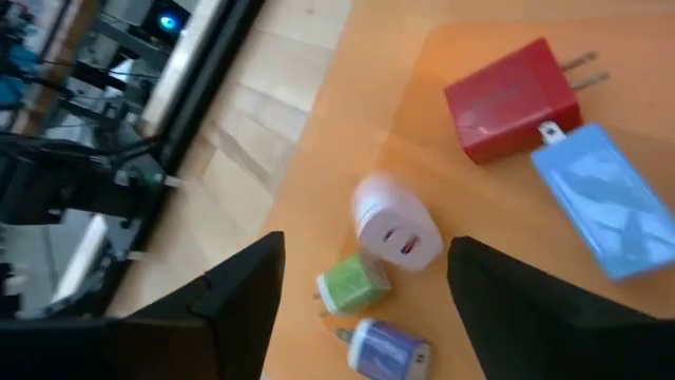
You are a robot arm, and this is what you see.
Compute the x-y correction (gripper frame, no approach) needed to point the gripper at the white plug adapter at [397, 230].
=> The gripper should go 0.8in to the right and 1.0in down.
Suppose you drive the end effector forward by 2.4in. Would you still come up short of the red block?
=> Yes.
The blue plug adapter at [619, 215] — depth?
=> Maybe 4.8in.
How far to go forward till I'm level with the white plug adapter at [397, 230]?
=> The white plug adapter at [397, 230] is 2.4in ahead.
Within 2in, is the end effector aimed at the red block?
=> No.
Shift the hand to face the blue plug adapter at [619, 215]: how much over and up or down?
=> 3.6in to the right and 0.1in up.
